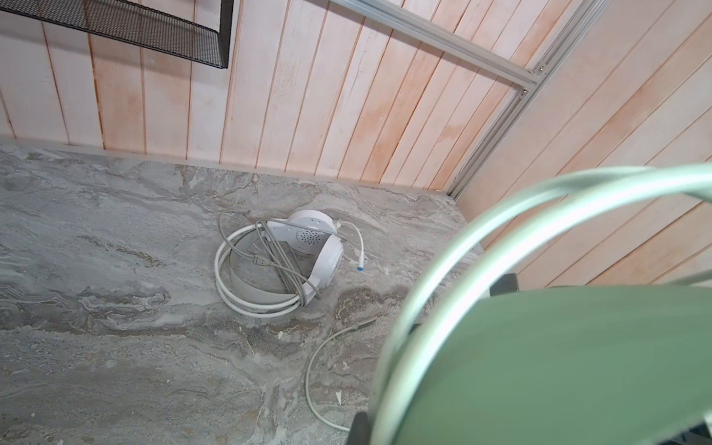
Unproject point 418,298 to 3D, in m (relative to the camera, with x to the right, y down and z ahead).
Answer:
(0.016, 0.018, 0.079)

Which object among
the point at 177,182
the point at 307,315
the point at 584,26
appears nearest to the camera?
the point at 307,315

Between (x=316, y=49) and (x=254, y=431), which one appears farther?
(x=316, y=49)

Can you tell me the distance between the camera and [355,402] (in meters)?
0.509

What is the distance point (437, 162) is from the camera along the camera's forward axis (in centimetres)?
99.5

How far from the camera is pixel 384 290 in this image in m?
0.684

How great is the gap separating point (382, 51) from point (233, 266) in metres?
0.507

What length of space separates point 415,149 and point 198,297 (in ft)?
2.134

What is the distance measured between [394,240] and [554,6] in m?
0.618

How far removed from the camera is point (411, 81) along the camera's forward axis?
781 mm

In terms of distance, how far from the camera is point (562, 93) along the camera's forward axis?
0.804 metres

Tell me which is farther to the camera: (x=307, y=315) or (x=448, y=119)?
(x=448, y=119)

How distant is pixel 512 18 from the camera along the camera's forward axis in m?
0.738

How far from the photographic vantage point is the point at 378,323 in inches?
24.59

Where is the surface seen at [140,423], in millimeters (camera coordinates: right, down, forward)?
(-258, 227, 402)

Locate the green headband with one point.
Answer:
[630,371]

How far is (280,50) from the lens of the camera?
2.149 feet

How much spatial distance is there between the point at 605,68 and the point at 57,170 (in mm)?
1095
